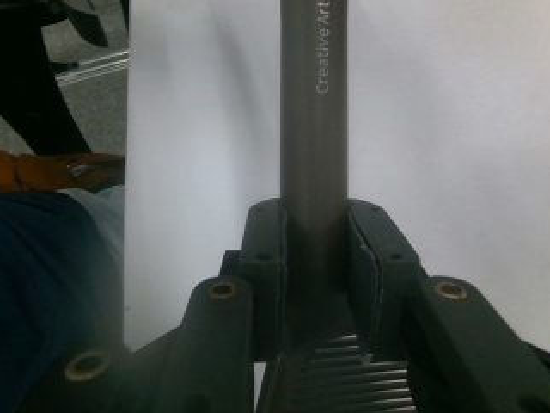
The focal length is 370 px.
[INFO] the dark marker at column 311, row 112 camera depth: 81 millimetres
[INFO] range to the spot at column 71, row 281: 281 millimetres
[INFO] distance to the spot at column 90, row 93 minus distance to the spot at column 162, row 140: 1019 millimetres
[INFO] the spot at column 55, row 100 z-depth: 423 millimetres
[INFO] d(the dark marker at column 311, row 112, the spot at column 372, row 246): 31 millimetres
[INFO] the spot at column 372, row 246 z distance from camera: 73 millimetres
